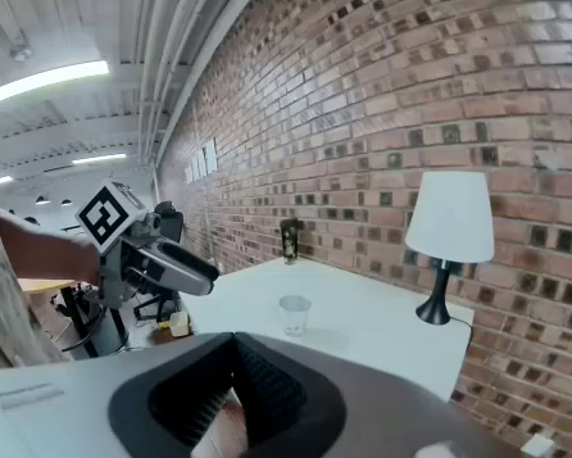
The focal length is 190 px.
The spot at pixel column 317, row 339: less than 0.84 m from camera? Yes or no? yes
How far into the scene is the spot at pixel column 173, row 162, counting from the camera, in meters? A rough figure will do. about 3.0 m
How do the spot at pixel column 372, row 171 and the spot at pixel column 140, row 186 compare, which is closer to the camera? the spot at pixel column 372, row 171
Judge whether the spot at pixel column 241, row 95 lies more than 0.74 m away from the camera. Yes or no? yes
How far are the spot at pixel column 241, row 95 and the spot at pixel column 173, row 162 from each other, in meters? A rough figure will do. about 2.6 m
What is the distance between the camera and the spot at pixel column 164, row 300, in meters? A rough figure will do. about 1.6 m
